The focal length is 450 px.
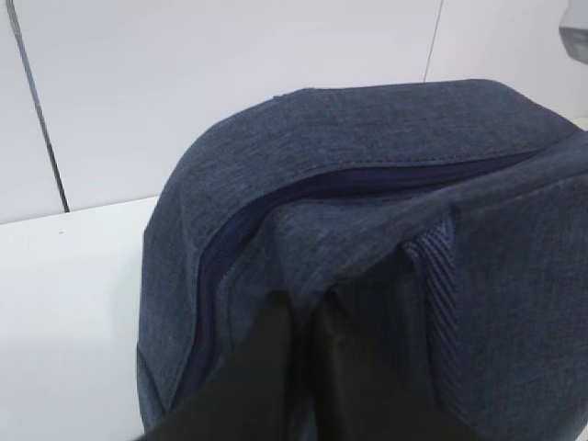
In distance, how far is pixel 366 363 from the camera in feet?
0.269

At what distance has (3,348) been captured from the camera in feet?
0.895

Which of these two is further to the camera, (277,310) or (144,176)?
(144,176)

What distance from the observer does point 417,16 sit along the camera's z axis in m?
0.448

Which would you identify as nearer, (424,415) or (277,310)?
(424,415)

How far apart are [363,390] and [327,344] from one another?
0.016 metres

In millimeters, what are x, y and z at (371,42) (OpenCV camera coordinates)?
(76, -160, 445)

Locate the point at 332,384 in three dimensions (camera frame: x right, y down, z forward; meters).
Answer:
(0.006, 0.029, 0.074)

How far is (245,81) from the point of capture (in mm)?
414

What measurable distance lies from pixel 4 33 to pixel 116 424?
10.82 inches

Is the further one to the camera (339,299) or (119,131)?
(119,131)

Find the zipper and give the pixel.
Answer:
[303, 188]

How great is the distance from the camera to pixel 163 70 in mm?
381

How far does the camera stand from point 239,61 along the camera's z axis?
40.2cm

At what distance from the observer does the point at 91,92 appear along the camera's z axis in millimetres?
369

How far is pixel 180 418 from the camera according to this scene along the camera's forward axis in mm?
66

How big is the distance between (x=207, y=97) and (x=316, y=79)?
109 mm

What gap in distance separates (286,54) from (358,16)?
3.04 inches
